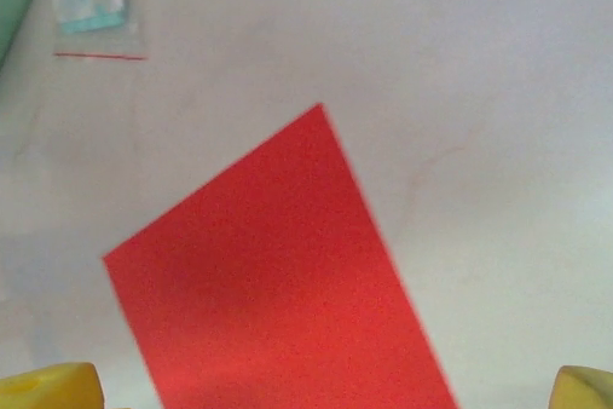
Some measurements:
The left/right gap between the gripper fingers and the sheet at (287, 328) measures 2 cm to the left.
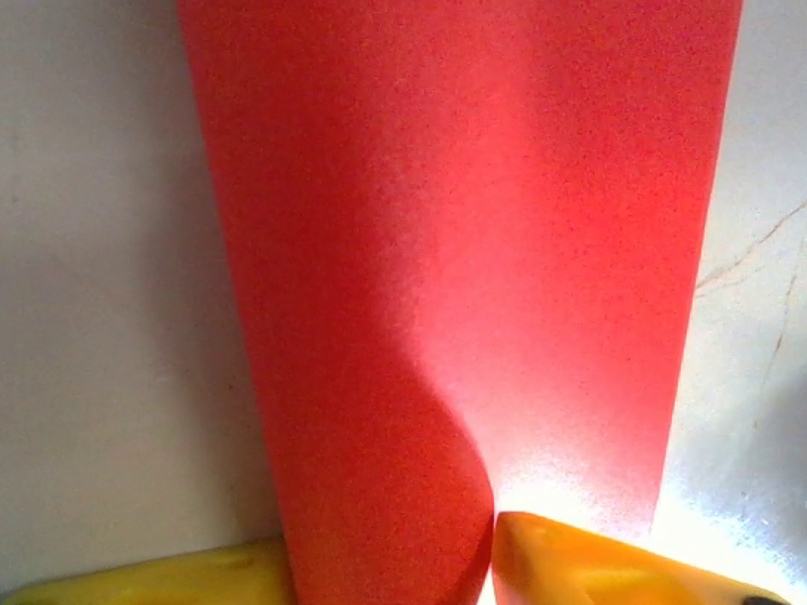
The left/right gap between the gripper fingers and the red paper at (459, 237) measures 1 cm to the right.
